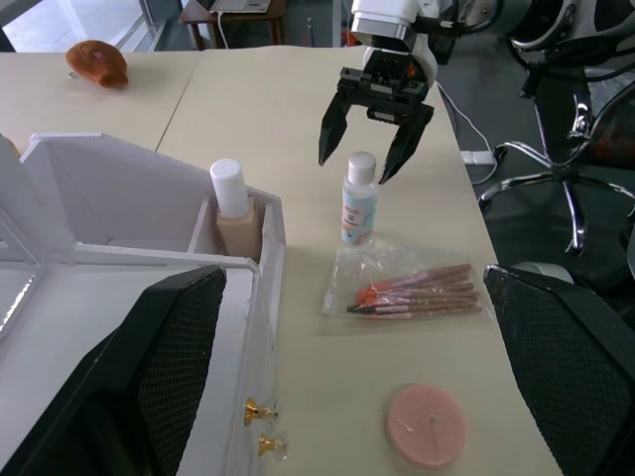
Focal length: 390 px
**What's the z-distance of point x=241, y=369 from the camera? (in cm) Roughly is fine. Tell me briefly.**
Point x=241, y=369 sits about 19 cm away.

**What's the camera depth reading for point x=140, y=75? (in cm) Roughly is fine. Tell me briefly.**
Roughly 65 cm from the viewpoint.

**Camera-to-point x=322, y=330 range? (in cm) Roughly is fine. Tell me briefly.**
34 cm from the camera.

